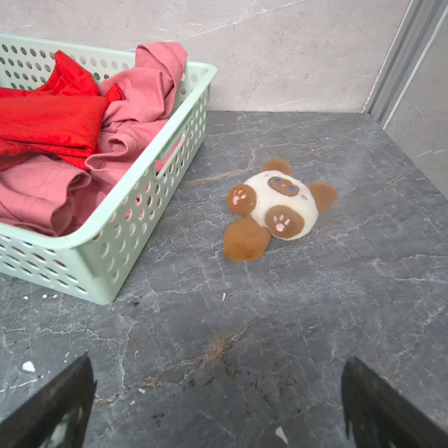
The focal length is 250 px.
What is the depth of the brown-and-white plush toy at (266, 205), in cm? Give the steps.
Real size ≈ 6.7 cm
Endpoints: (247, 180), (293, 239)
Size in the image = √((293 - 247)² + (239 - 180)²) = 75 px
Distance = focal length · real size / size in the image = 250 · 6.7 / 75 = 22.3 cm
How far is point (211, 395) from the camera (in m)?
0.155
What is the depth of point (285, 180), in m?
0.233
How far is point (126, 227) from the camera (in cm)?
17.5
